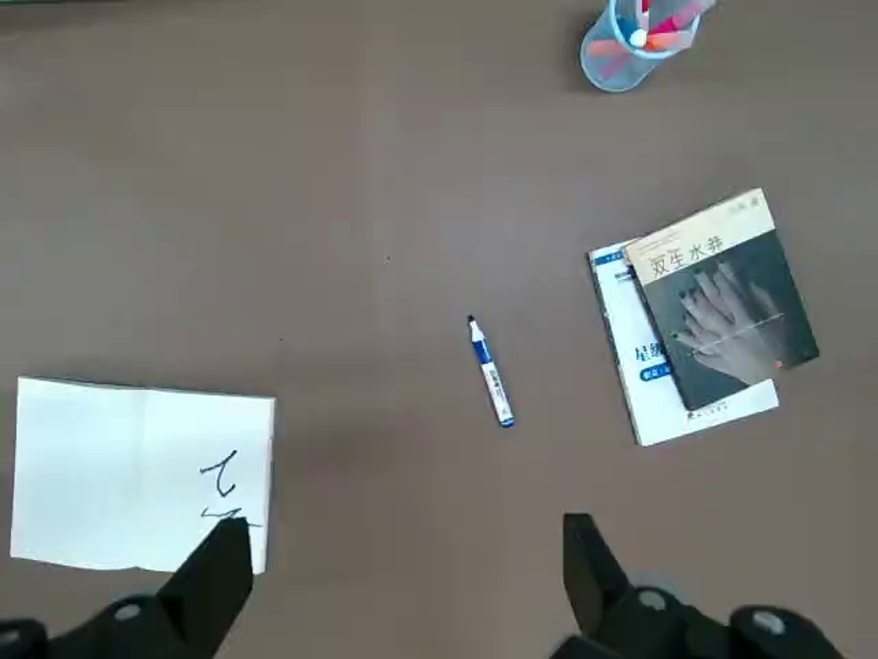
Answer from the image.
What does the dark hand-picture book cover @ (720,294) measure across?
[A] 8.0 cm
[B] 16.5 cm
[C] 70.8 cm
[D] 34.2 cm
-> [B] 16.5 cm
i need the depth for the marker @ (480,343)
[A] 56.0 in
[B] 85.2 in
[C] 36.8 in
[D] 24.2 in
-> [D] 24.2 in
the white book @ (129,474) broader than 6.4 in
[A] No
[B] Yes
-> [B] Yes
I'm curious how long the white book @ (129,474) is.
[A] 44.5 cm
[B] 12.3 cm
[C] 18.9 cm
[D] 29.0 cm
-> [D] 29.0 cm
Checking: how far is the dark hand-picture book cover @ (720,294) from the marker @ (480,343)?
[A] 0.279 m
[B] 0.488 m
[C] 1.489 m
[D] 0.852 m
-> [A] 0.279 m
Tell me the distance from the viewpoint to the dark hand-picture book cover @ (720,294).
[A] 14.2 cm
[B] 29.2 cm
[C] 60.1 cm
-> [C] 60.1 cm
